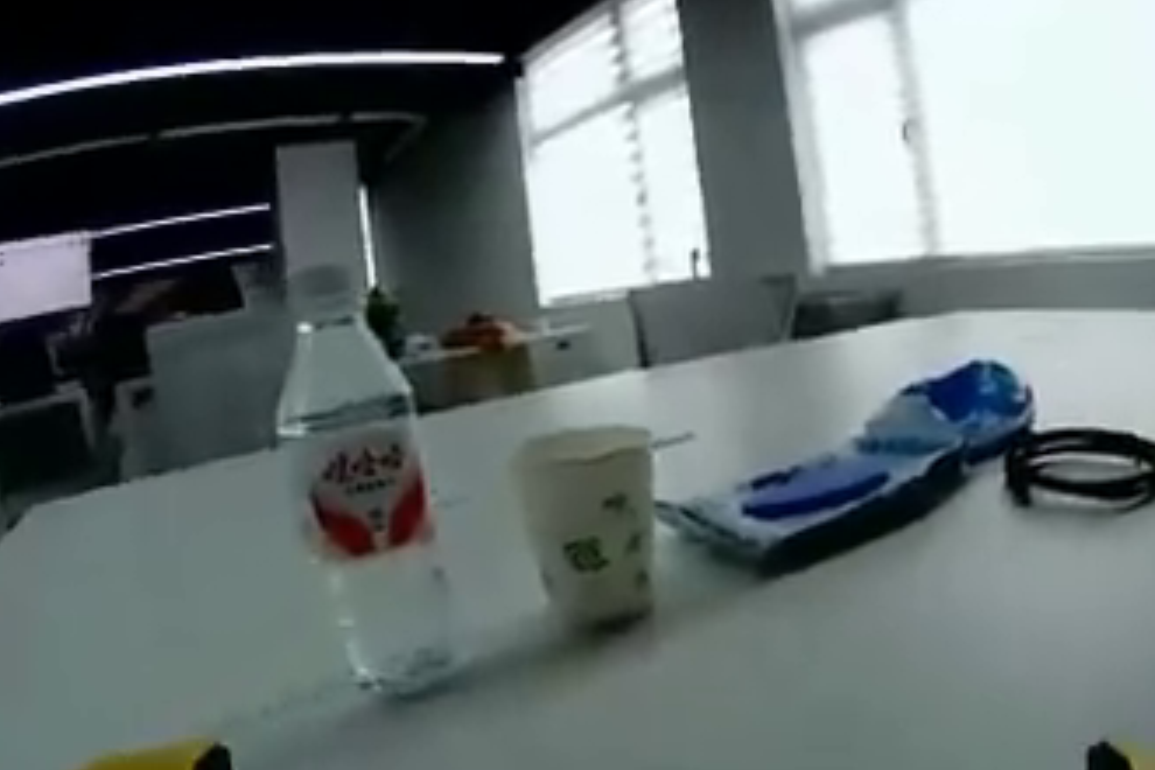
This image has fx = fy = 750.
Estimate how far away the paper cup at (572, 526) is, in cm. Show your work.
Actual span ≈ 5.7 cm
Edges: (526, 526), (652, 526)
Apparent span = 652 - 526 = 126 px
Depth = focal length · actual span / apparent span = 750 · 5.7 / 126 = 33.9 cm
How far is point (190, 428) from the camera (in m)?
1.21
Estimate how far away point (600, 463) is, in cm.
32.3
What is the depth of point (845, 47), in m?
2.79
